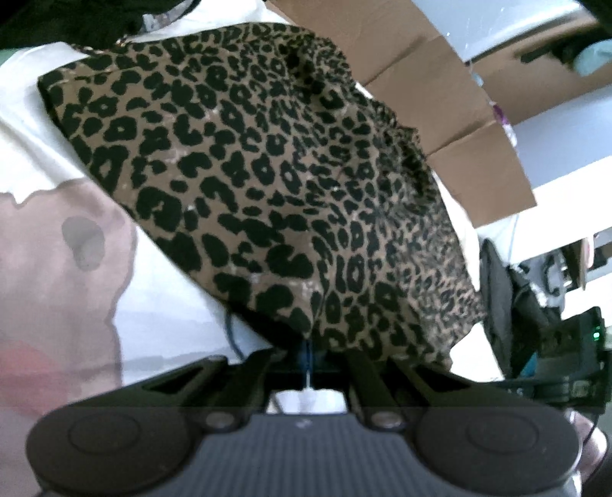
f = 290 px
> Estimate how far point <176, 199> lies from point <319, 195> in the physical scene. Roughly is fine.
12 cm
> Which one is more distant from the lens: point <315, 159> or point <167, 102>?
Point <315, 159>
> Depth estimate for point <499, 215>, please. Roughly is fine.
54 cm
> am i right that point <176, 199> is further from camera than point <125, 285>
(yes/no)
Yes
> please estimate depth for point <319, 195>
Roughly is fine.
22 cm
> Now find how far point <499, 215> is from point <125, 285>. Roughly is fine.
68 cm
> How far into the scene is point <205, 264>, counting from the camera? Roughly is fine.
14 cm
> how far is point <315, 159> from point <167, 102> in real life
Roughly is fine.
13 cm
